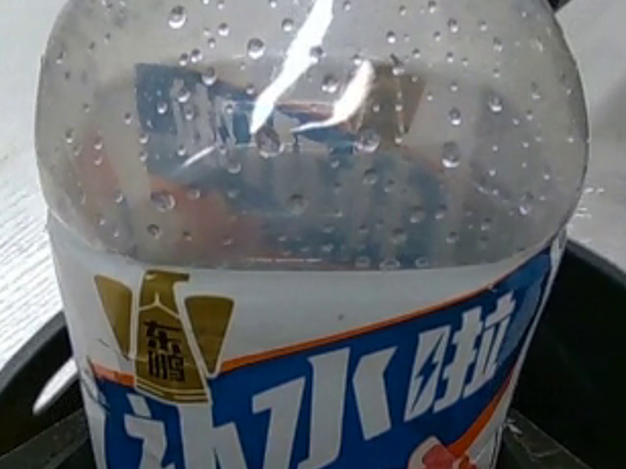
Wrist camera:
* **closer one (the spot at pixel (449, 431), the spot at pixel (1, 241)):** spot at pixel (449, 431)
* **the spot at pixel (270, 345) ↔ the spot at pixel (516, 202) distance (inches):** 1.3
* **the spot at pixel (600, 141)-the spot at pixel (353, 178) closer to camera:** spot at pixel (353, 178)
